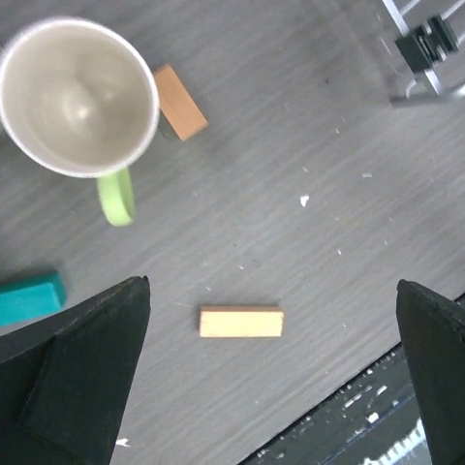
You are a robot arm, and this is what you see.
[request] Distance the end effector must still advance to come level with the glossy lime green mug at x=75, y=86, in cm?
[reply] 20.0
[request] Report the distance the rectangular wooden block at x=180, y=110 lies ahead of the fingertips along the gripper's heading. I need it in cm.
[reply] 18.8
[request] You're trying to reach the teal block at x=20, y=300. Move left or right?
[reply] left
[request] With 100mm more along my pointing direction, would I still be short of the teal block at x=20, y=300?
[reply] No
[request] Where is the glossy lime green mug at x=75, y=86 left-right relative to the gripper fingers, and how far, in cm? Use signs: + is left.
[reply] 14.8
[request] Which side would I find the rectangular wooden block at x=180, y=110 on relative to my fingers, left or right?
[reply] left
